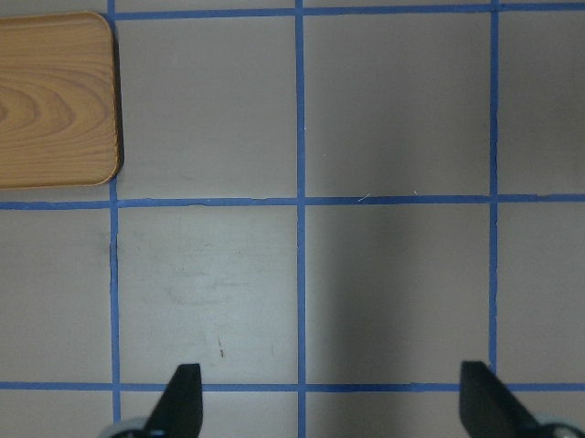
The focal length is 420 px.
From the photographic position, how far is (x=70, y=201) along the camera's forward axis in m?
0.544

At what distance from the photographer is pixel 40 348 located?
21.63 inches

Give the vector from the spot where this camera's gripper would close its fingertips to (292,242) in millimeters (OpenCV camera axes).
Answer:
(-16, -28, 377)

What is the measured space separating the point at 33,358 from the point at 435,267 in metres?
0.533

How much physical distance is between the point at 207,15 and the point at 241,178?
21.2 cm

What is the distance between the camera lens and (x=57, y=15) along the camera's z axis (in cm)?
53.5

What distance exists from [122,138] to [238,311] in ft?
0.878

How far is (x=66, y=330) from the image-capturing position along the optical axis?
1.798 feet

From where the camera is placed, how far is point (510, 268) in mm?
530

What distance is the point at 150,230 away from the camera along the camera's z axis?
0.542m

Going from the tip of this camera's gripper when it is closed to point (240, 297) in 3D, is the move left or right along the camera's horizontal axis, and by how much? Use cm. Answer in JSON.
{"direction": "left", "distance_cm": 8.3}

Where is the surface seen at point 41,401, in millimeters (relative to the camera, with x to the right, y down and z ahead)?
(-334, 241, 551)

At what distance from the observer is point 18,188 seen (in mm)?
541

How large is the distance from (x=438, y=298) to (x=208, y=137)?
35.5cm

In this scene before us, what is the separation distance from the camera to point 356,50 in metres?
0.530

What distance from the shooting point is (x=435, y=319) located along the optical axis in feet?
1.751

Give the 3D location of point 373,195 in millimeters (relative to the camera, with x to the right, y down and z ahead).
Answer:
(97, -28, 533)

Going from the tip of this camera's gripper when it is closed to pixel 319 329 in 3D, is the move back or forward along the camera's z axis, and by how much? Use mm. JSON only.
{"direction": "forward", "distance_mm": 378}

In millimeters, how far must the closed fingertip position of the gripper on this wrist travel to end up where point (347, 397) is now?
418

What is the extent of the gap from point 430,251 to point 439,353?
5.13 inches

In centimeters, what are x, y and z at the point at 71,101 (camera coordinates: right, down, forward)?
(-28.7, -14.9, 53.8)

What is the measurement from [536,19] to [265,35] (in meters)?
0.337
